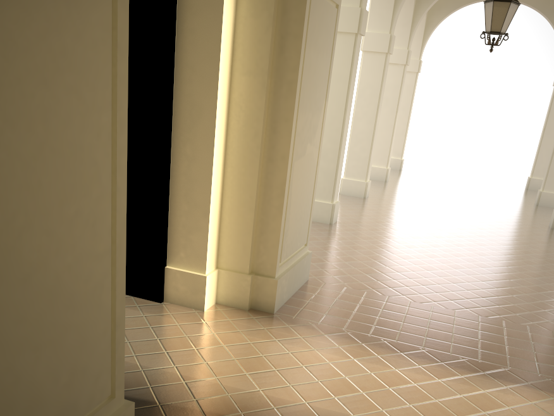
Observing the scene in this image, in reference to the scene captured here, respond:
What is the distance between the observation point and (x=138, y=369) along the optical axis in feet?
15.8

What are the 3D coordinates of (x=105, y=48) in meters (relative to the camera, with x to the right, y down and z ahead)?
(-0.85, -0.78, 2.92)

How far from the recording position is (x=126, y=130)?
125 inches

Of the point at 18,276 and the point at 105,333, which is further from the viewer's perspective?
the point at 105,333

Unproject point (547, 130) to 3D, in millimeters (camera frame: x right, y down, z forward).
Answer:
(9569, -2692, 20411)

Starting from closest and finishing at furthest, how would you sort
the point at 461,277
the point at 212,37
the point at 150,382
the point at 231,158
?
the point at 150,382
the point at 212,37
the point at 231,158
the point at 461,277

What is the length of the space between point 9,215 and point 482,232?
11485 millimetres

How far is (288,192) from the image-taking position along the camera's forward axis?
637 centimetres

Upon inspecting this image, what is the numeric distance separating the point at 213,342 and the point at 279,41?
124 inches

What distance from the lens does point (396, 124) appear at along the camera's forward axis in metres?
18.5

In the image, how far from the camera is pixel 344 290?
7552 millimetres

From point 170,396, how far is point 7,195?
2.61 meters

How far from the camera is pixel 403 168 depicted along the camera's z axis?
75.5ft

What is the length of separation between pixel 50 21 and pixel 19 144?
55 cm

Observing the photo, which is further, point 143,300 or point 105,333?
point 143,300

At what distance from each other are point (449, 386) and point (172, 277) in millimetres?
3241

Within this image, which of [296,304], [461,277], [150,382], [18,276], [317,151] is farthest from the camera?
[461,277]

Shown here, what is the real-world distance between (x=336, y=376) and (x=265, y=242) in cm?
190

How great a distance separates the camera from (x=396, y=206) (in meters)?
14.4

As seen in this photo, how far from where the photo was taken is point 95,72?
2.86 meters

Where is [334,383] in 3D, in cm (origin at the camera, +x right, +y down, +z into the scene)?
(53, 161, 494)

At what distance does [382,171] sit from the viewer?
18.6 m
